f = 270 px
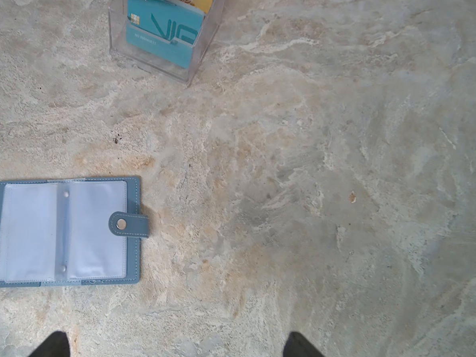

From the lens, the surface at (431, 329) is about 0.308 m away.
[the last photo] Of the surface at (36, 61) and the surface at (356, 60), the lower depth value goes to the surface at (36, 61).
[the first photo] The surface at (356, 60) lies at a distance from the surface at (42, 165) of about 0.387 m.
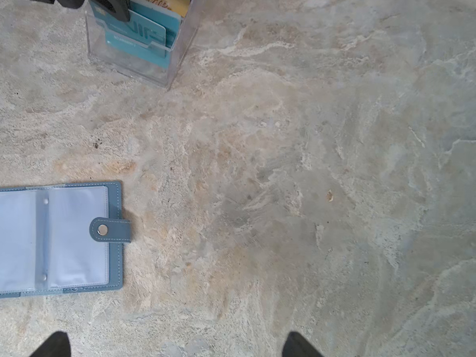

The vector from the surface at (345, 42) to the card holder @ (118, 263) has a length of 0.372 m.
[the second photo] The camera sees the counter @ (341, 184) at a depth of 0.337 m.
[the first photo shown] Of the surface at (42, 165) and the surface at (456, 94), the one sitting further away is the surface at (456, 94).
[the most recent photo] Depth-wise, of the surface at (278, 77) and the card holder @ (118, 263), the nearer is the card holder @ (118, 263).
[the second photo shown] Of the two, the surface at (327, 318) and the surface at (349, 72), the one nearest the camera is the surface at (327, 318).
